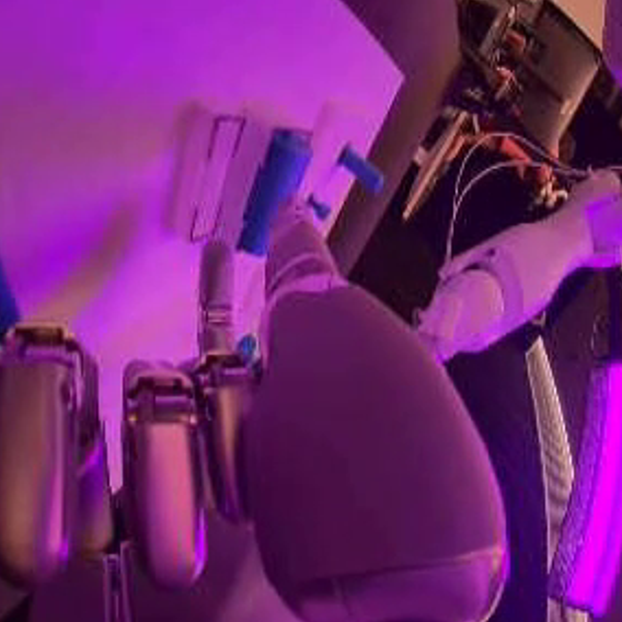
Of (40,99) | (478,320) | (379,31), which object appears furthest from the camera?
(478,320)

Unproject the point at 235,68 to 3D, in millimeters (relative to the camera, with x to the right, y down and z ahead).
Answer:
(-31, -88, 114)

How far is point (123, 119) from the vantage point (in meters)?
0.083

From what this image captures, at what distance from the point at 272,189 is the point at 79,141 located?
0.095 metres

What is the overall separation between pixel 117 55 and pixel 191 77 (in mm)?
34

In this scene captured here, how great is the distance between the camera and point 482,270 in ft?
1.211

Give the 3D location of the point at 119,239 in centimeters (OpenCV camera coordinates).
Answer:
(-8.3, -2.6, 11.0)

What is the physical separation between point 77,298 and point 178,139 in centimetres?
7.2

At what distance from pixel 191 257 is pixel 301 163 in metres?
0.076

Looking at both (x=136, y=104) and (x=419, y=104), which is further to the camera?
(x=419, y=104)

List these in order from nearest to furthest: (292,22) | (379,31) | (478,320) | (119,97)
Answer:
1. (119,97)
2. (292,22)
3. (379,31)
4. (478,320)

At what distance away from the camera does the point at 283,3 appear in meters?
0.111

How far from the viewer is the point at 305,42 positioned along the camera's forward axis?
13.9 cm

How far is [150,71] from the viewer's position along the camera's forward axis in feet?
0.266

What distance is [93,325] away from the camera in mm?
118

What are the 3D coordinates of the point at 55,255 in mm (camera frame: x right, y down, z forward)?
(-95, -19, 84)

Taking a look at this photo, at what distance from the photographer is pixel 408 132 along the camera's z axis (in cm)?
45.5

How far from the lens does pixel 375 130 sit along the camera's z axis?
31.4cm

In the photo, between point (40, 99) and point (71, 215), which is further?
point (71, 215)

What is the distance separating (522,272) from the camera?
1.167 feet

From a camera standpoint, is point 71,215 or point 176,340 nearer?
point 71,215

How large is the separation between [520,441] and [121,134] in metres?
2.616
